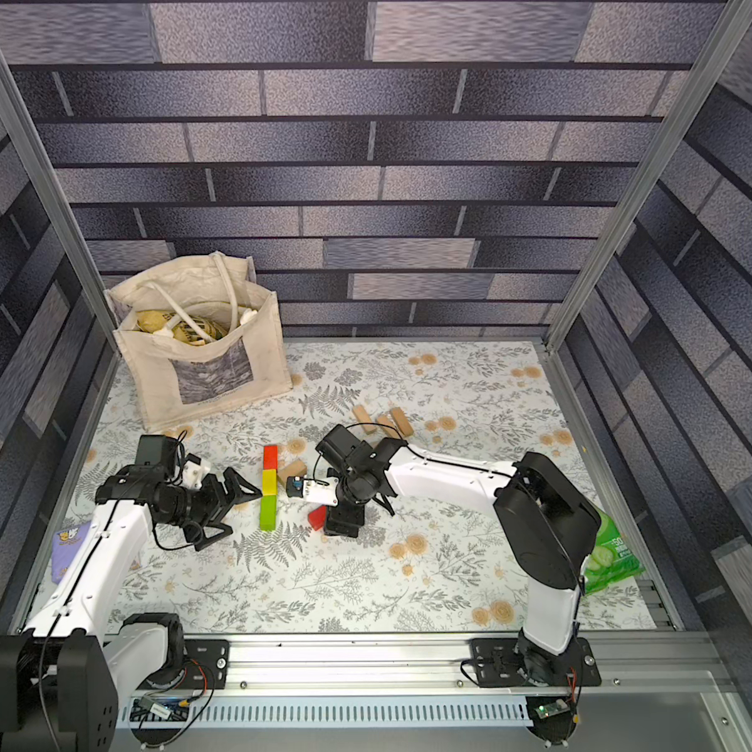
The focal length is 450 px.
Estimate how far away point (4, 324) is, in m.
0.812
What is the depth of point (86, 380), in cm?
112.5
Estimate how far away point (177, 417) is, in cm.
106.0
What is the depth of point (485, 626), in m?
0.795
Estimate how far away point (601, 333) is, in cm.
107.5
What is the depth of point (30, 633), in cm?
41.9
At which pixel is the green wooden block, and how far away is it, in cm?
(268, 506), 92.2 cm
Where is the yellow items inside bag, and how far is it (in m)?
(147, 321), 0.924 m
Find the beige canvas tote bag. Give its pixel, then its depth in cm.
(195, 334), 91.5 cm
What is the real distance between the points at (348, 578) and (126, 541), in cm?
46.6
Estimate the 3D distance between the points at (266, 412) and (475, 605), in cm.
59.0
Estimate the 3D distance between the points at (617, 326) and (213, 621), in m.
1.037
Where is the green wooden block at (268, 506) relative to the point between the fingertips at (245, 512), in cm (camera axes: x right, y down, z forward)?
2.9, 2.0, 11.4
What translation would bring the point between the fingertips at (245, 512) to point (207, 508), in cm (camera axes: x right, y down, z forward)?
-4.9, -3.1, -8.6
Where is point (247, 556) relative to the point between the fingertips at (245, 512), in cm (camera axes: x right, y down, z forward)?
-0.7, 10.4, 6.5
